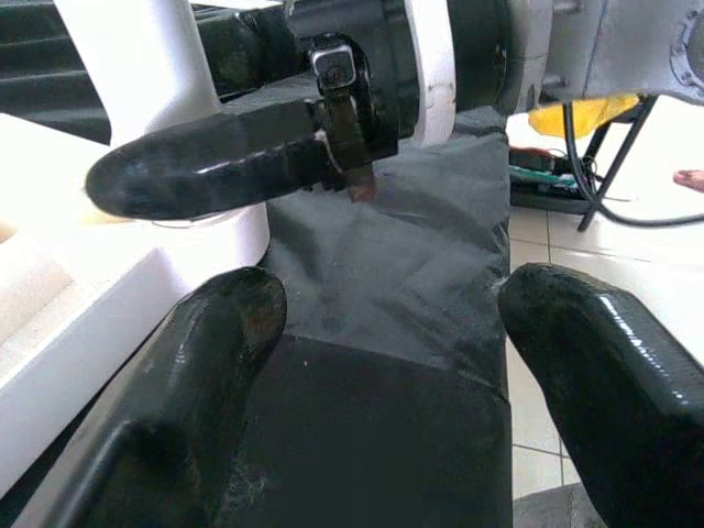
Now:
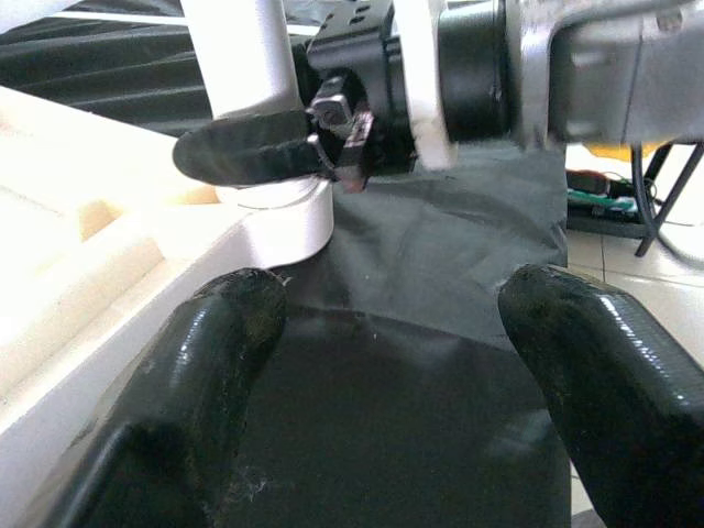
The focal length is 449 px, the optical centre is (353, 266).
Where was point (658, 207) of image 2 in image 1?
[598, 183]
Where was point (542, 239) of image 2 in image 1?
[484, 242]
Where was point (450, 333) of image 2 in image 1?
[385, 355]
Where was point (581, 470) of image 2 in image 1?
on the gripper
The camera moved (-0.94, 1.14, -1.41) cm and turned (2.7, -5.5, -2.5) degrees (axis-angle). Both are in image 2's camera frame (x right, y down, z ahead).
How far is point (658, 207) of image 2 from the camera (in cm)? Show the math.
Same point in image 1: (598, 183)
Lens distortion: small
Without the rotation = (598, 183) rotated by (-2.7, 5.5, 2.5) degrees = (658, 213)
Shift in y = 213 − 207 = 6 px, too small to triangulate
Depth by eye ≈ 79.4 cm
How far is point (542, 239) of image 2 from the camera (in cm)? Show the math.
Same point in image 1: (484, 242)
Lens distortion: small
Without the rotation = (484, 242) rotated by (-2.7, 5.5, 2.5) degrees = (533, 270)
Shift in y = 270 − 239 = 31 px
Pixels from centre = 270 − 266 = 4 px
Depth = (focal length × move down − pixels from centre × move ahead) / shift = (449 × 1.14 − 4 × (-1.41)) / 31 = (511.86 − (-5.64)) / 31 = 517.5 / 31 = 16.7 cm
